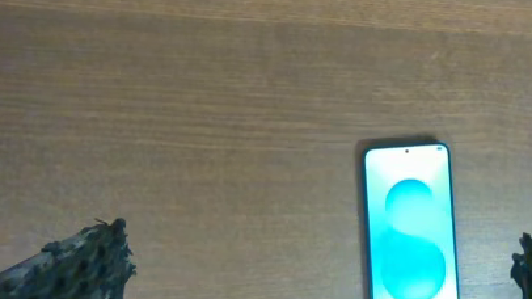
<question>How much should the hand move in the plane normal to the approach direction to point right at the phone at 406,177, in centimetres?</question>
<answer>right: 6.3 cm; down: 13.9 cm</answer>
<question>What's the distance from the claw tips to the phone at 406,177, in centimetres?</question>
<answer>~26.6 cm</answer>
